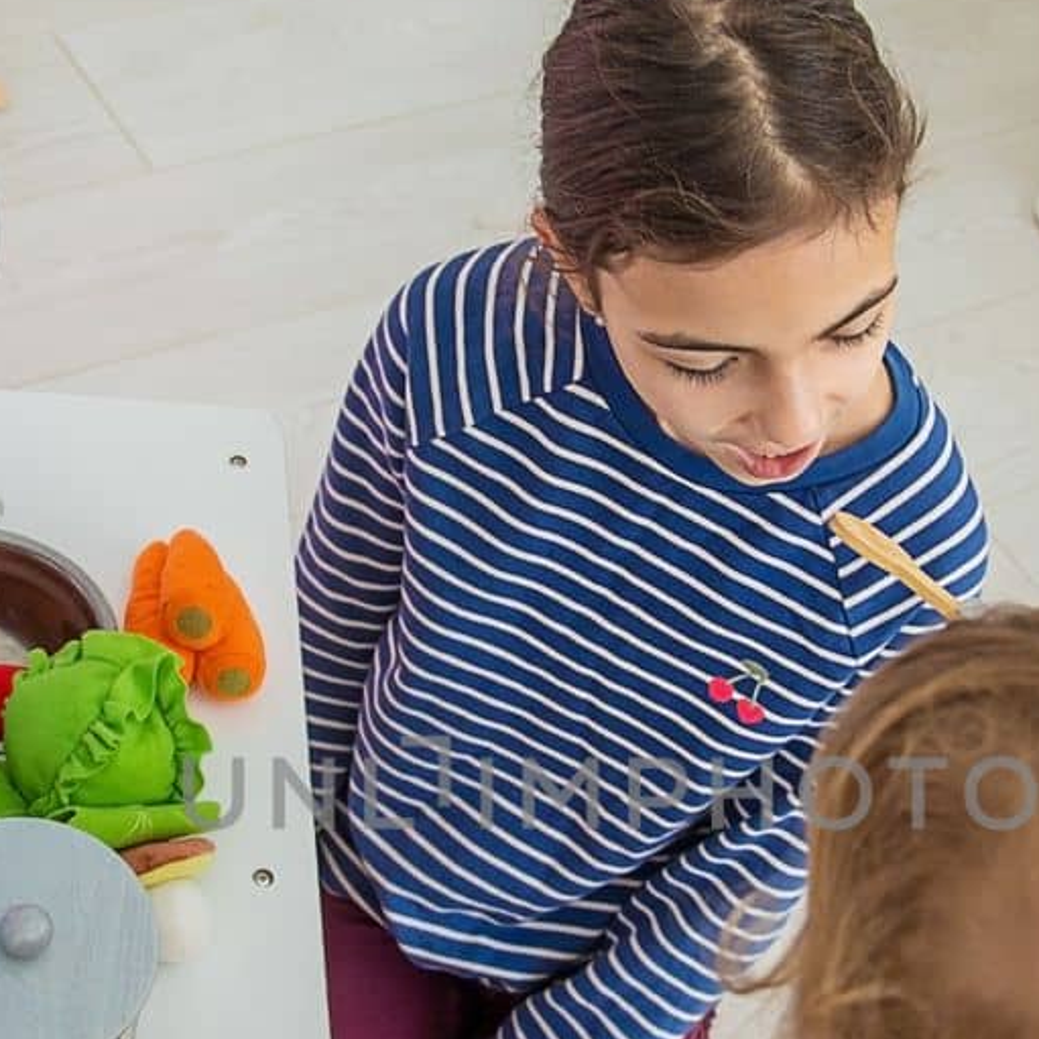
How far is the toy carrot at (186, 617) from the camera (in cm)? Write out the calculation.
Endpoints: (138, 556), (264, 683)
Physical size ~ 7.4 cm
Size in the image = sqrt((264 - 138)**2 + (683 - 556)**2) = 179 px
Focal length ~ 2410 px
Distance = focal length * physical size / size in the image = 2410 * 7.4 / 179 = 99.6 cm
